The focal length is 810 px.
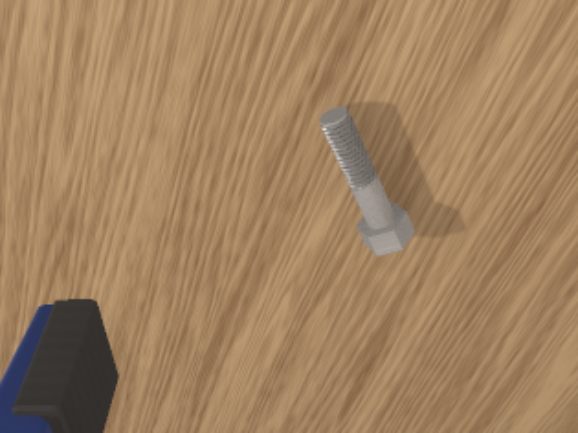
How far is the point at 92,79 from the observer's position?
0.256m

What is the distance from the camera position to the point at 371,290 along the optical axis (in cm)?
29.8

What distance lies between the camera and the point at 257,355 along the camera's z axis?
326mm

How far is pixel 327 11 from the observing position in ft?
0.766

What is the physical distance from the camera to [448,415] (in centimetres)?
33.8

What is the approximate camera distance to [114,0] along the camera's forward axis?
239 millimetres

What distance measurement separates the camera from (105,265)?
30.4 centimetres

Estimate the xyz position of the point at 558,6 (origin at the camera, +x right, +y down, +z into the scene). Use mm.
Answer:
(76, -59, 224)

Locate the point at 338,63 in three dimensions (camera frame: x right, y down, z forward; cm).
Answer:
(1.5, -4.6, 24.3)

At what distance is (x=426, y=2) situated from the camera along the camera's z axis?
228 mm

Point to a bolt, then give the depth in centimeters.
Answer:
(380,215), 26.1 centimeters
